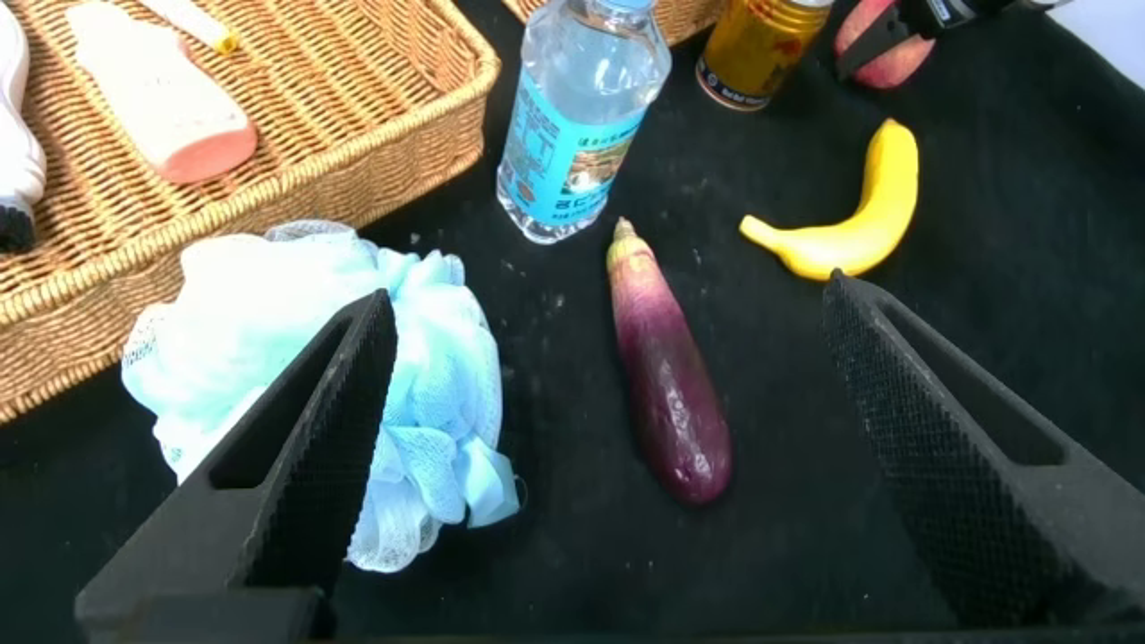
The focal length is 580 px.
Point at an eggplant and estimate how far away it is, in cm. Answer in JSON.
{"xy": [682, 426], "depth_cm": 28.3}
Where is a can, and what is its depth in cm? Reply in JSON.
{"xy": [764, 29], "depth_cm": 38.6}
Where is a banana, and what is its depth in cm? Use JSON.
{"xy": [852, 244], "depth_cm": 37.2}
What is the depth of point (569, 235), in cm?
35.6
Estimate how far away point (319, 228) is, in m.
0.248
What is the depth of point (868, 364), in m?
0.105
